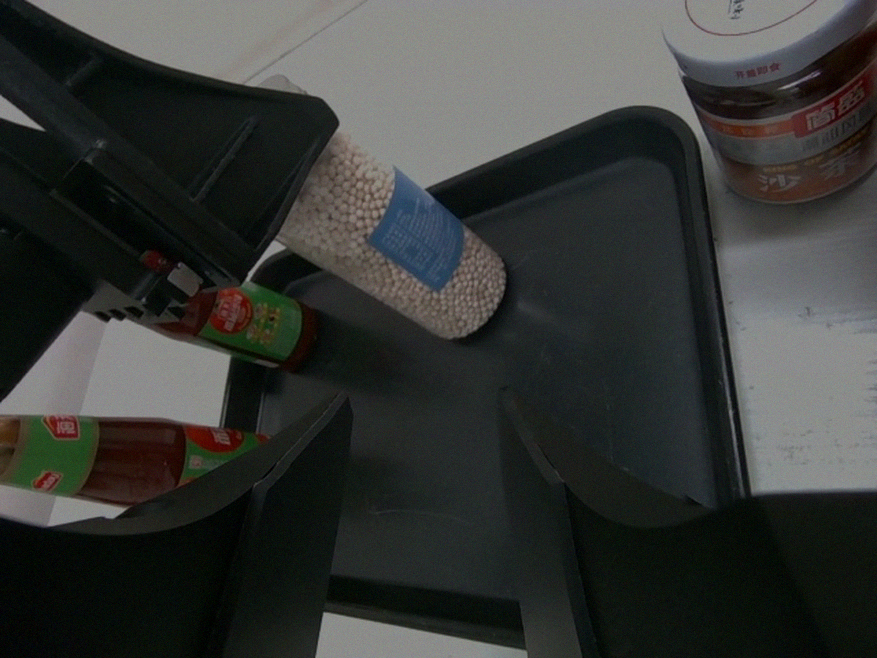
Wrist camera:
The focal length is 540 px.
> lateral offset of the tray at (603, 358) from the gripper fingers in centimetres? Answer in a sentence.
The left-right offset of the tray at (603, 358) with respect to the end effector is 8.2 cm right.
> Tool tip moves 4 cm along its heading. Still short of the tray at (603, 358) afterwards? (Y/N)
Y.
